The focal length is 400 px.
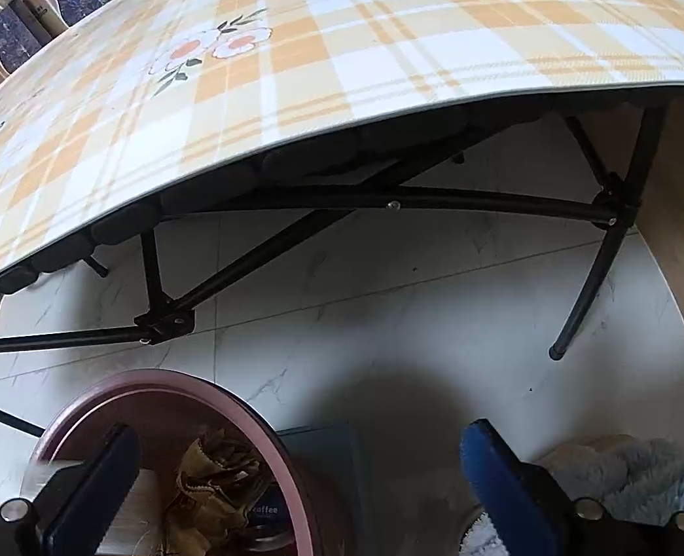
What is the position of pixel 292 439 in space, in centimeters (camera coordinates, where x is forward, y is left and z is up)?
(54.1, 6.8, -23.0)

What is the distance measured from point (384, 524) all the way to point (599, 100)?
1.747 feet

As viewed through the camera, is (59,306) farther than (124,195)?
Yes

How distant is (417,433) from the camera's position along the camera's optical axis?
1.712 ft

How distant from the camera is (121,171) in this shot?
0.376 feet

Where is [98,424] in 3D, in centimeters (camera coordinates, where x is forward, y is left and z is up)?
(26.6, 19.5, -11.6)

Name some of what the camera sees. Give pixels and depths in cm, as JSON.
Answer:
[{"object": "flat blue box", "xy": [334, 450], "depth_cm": 52.6}]

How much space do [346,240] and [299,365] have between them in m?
0.24

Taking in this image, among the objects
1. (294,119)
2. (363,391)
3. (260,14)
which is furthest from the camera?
(363,391)

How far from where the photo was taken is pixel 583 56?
9.8 centimetres

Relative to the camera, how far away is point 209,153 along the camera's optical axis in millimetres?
104

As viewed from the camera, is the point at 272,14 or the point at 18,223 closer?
the point at 18,223

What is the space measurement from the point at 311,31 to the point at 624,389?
1.969 ft

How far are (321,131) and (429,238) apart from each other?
60.5 cm

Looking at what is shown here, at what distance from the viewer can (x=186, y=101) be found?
5.07 inches

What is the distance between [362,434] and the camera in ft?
1.76

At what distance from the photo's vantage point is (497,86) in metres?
0.10

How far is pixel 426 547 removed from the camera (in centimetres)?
43.9
